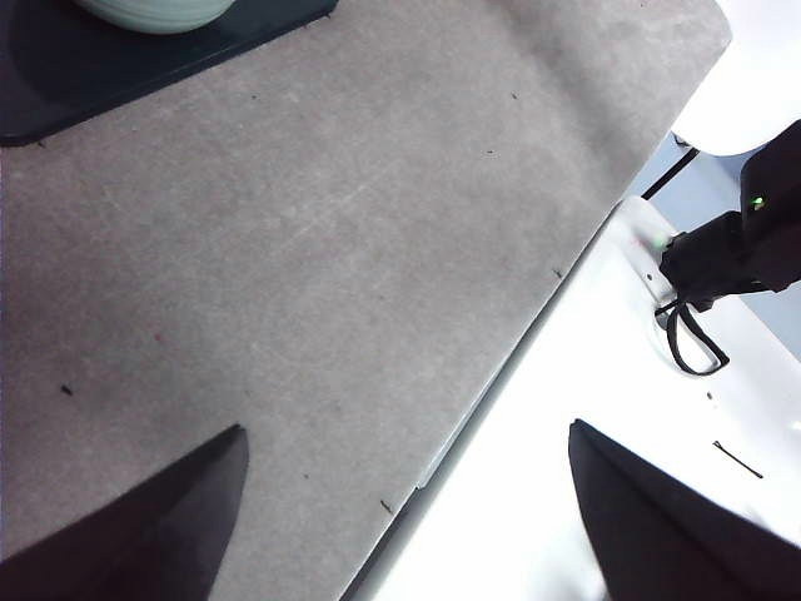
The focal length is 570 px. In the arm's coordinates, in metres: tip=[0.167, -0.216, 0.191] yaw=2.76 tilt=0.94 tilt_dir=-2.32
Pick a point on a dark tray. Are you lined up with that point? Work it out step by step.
Dark tray: pixel (70, 65)
Going straight down, the gripper lands at: (248, 528)
Gap right in the picture ≈ -0.123 m
Gap up in the picture ≈ 0.213 m
Picture right, in the arm's axes = (cos(yaw), sin(yaw)) = (cos(2.76), sin(2.76)) = (-0.928, 0.372)
Picture up, in the arm's axes = (-sin(yaw), cos(yaw)) = (-0.372, -0.928)
Move = gap right × picture right + gap up × picture up = -0.123 × (-0.928, 0.372) + 0.213 × (-0.372, -0.928) = (0.035, -0.243) m
Target = tip + move = (0.167, -0.216) + (0.035, -0.243) = (0.202, -0.459) m
Distance to move = √(0.035² + (-0.243)²) = 0.246 m
Lined up (within 0.02 m)? 0.246 ≥ 0.02, so no
